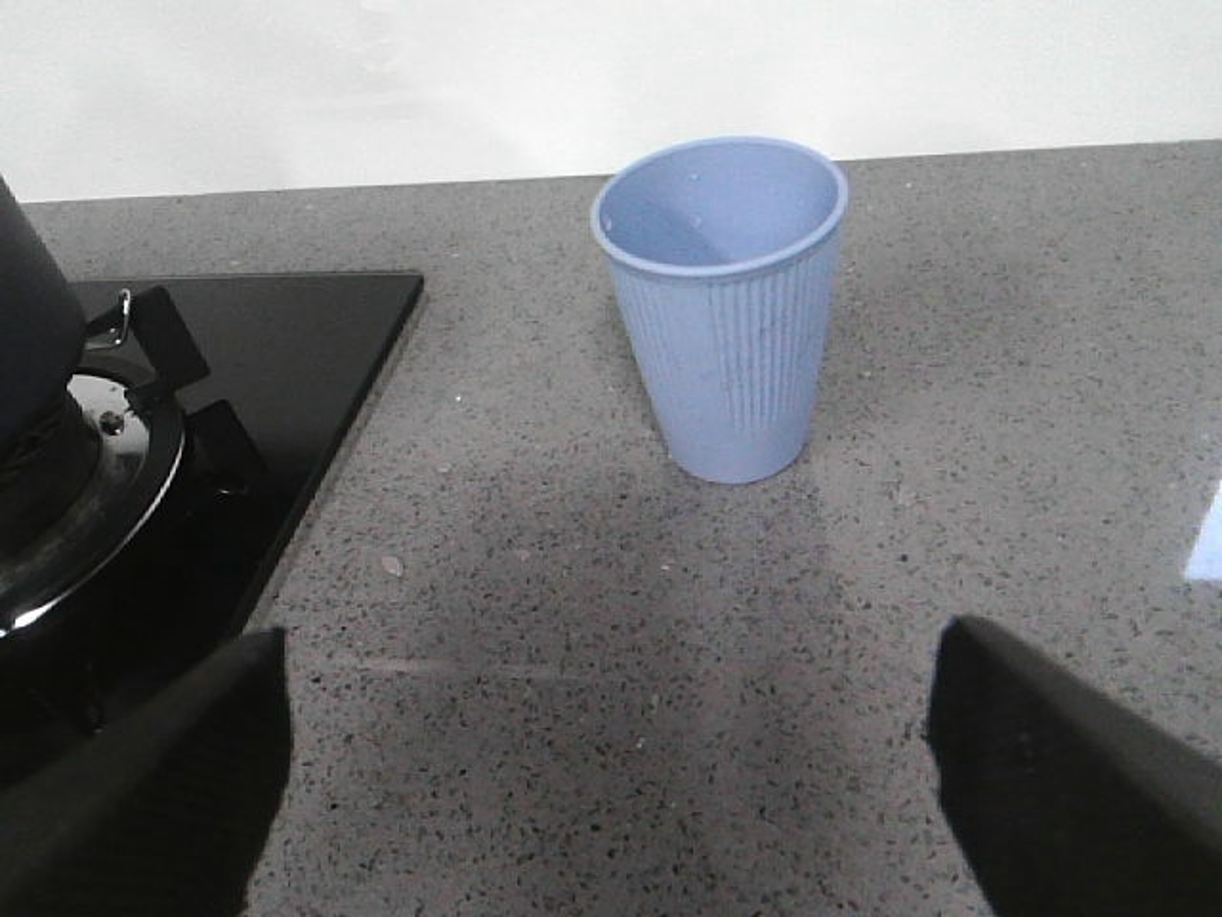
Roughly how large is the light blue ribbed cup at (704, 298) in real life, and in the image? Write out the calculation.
Real size ≈ 11.8 cm
Opposite edges: (679, 462), (730, 138)
Size in the image = √((730 - 679)² + (462 - 138)²) = 328 px
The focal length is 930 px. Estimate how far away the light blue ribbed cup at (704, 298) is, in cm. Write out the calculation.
Depth = focal length × real size / size in the image = 930 × 11.8 / 328 = 33.5 cm
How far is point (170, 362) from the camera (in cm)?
41.0
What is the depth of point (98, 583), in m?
0.35
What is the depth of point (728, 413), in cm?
31.8
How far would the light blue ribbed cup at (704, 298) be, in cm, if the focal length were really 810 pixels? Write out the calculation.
Depth = focal length × real size / size in the image = 810 × 11.8 / 328 = 29.1 cm
